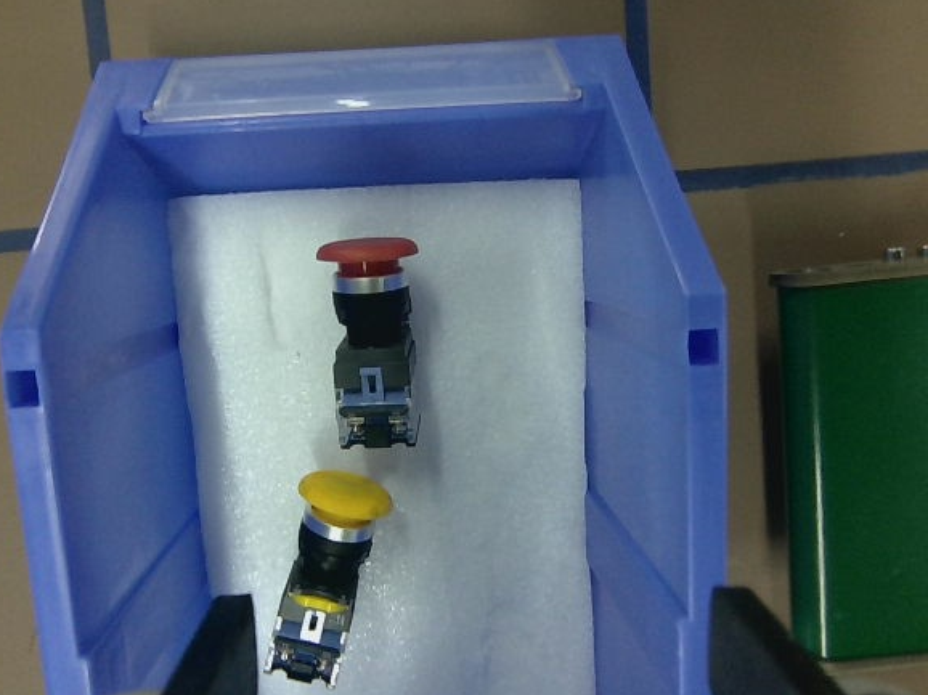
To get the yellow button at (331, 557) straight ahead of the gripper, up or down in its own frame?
down
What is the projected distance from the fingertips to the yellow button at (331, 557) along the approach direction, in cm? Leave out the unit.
12.9
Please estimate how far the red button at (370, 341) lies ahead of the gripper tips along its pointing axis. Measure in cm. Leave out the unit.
12.8
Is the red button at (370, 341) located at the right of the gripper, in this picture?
No
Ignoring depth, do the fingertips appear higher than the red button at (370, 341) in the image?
No
